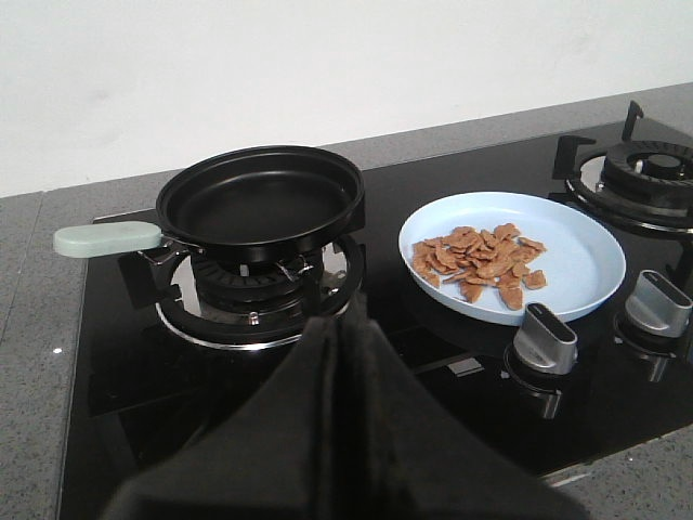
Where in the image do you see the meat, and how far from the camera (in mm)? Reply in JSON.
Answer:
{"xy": [479, 260], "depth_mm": 454}

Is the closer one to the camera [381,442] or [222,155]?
[381,442]

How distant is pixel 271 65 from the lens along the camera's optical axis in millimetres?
643

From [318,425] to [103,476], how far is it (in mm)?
302

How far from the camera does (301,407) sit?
0.261 feet

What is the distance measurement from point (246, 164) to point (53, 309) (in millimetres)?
204

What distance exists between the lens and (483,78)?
754 millimetres

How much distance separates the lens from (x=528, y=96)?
0.797 metres

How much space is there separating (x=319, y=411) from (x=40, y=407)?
0.363 meters

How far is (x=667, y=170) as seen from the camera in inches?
21.48

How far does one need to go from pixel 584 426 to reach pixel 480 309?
0.100m

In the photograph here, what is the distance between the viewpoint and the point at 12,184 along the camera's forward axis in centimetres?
61.9

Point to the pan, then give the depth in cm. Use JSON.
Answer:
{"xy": [262, 199], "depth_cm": 46.8}

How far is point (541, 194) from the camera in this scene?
0.581m

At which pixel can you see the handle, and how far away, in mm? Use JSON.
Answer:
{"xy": [106, 238], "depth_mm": 329}

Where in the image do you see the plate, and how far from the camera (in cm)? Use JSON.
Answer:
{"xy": [585, 256], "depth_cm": 46.6}

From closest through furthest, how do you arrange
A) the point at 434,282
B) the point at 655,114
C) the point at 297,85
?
the point at 434,282 < the point at 297,85 < the point at 655,114

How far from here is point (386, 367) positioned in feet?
0.305

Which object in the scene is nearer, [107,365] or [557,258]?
[107,365]

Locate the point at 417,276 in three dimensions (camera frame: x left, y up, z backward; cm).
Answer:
(-5.6, -3.2, -42.2)

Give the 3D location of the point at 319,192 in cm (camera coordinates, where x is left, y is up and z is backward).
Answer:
(2.4, 3.8, -46.2)
